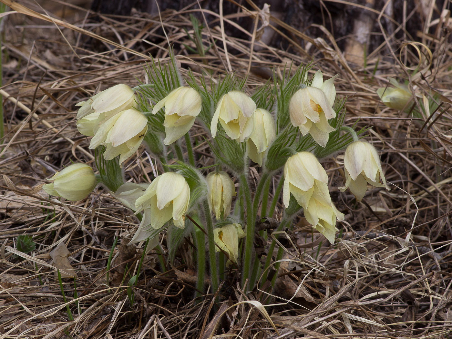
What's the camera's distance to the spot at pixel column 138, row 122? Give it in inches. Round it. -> 14
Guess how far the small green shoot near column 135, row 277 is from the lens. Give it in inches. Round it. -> 16
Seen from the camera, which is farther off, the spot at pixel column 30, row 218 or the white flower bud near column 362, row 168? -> spot at pixel column 30, row 218
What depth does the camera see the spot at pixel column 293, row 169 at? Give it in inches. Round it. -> 14
